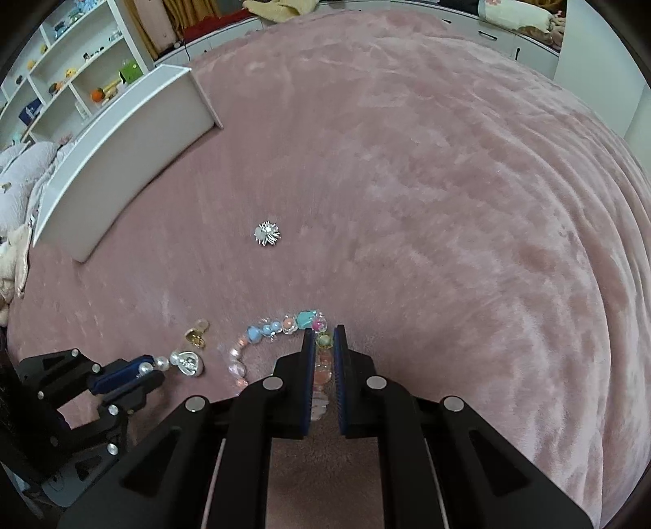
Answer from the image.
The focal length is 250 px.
The camera is separated from the spot at column 371, row 440 by 11 centimetres.
The depth of the spot at column 368, row 126 minus the depth of the spot at column 519, row 217 comes out to 7 centimetres.
Relative to the camera, the spot at column 395, row 167 sits at a depth of 20 centimetres.
